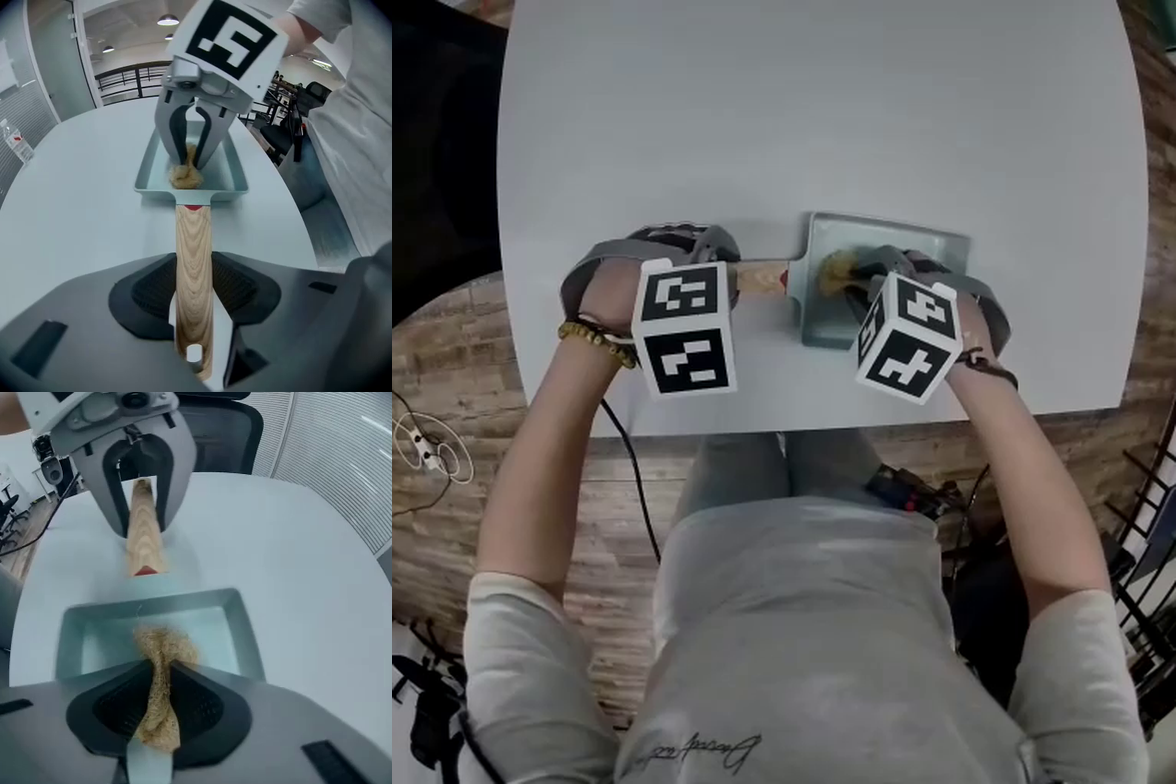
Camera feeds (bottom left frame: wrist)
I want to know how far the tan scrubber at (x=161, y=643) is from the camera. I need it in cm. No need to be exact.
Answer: The camera is 11 centimetres from the tan scrubber at (x=161, y=643).
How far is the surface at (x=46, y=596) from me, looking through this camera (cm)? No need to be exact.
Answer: Around 12 centimetres.
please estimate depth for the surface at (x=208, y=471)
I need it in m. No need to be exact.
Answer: Around 0.43 metres.
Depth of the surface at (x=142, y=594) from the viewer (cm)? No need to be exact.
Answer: Roughly 14 centimetres from the viewpoint.
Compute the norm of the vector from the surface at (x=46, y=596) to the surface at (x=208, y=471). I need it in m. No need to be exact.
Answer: Around 0.58 metres.
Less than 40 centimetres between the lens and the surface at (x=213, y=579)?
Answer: Yes.
